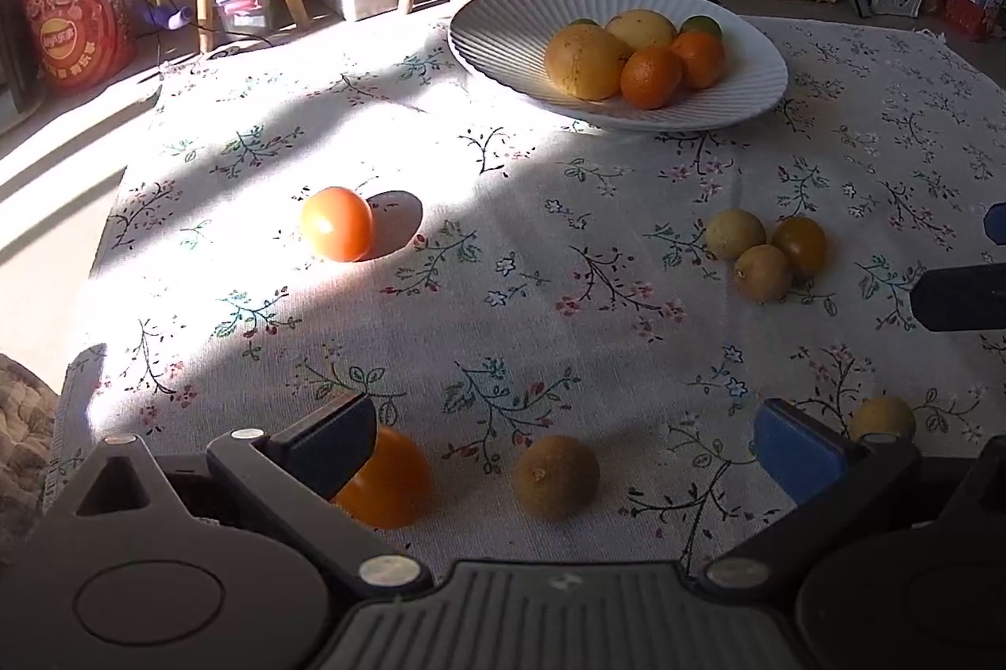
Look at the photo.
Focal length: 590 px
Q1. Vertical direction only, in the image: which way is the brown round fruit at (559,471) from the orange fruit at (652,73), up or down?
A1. Down

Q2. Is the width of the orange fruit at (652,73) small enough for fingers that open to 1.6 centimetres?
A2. No

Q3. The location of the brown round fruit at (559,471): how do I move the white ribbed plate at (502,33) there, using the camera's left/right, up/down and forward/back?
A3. Right by 3.8 centimetres / down by 20.6 centimetres / back by 18.6 centimetres

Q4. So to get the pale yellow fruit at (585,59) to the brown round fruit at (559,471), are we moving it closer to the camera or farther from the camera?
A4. Closer

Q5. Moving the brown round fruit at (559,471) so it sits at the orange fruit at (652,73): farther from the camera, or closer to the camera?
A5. Farther

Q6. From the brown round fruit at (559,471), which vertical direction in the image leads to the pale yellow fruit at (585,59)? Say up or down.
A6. Up

